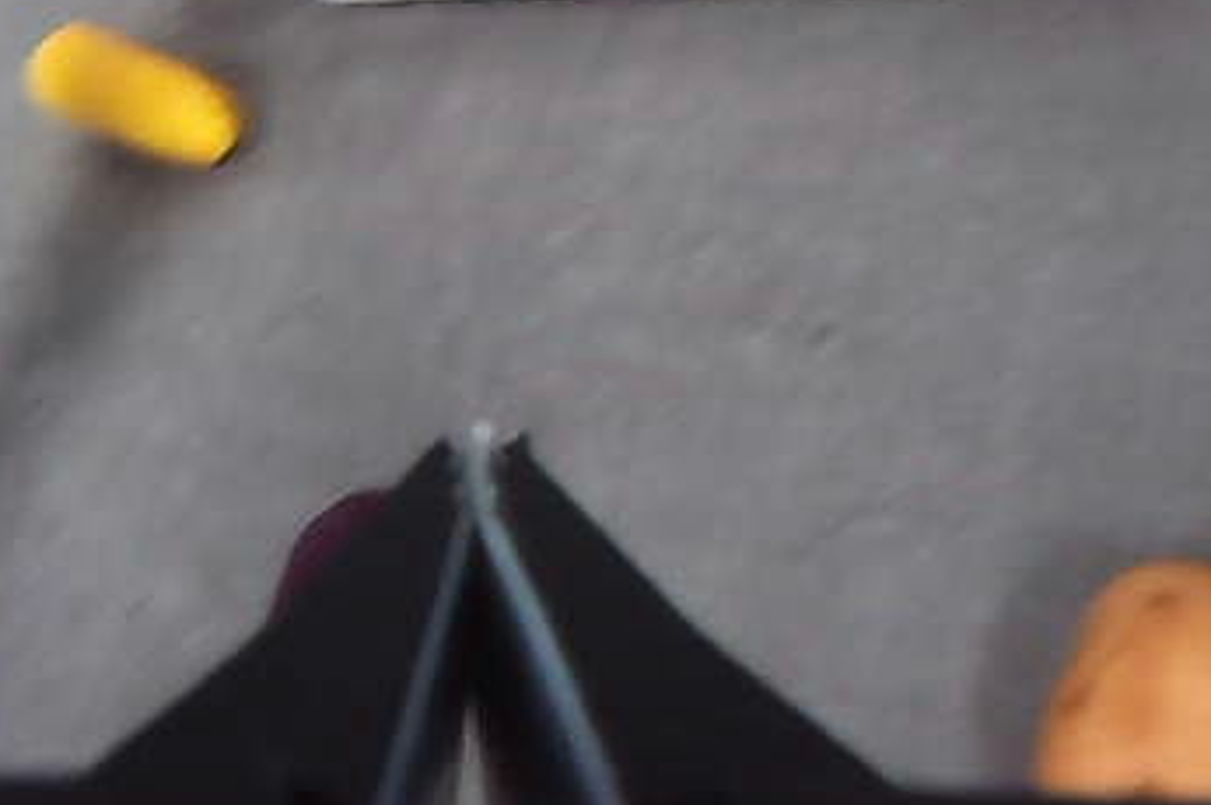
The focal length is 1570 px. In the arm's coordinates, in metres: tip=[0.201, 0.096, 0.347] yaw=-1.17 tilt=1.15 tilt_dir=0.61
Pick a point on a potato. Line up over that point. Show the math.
Potato: at (1198, 687)
Where the gripper would land: below the picture
Error right in the picture ≈ 0.053 m
Error up in the picture ≈ 0.084 m
Picture right, in the arm's axes = (cos(yaw), sin(yaw)) = (cos(-1.17), sin(-1.17)) = (0.390, -0.921)
Picture up, in the arm's axes = (-sin(yaw), cos(yaw)) = (0.921, 0.390)
Move = error right × picture right + error up × picture up = 0.053 × (0.390, -0.921) + 0.084 × (0.921, 0.390) = (0.098, -0.016) m
Target = tip + move = (0.201, 0.096) + (0.098, -0.016) = (0.299, 0.080) m
Distance to move = √(0.098² + (-0.016)²) = 0.099 m
Already lined up (within 0.02 m)? 0.099 ≥ 0.02, so no
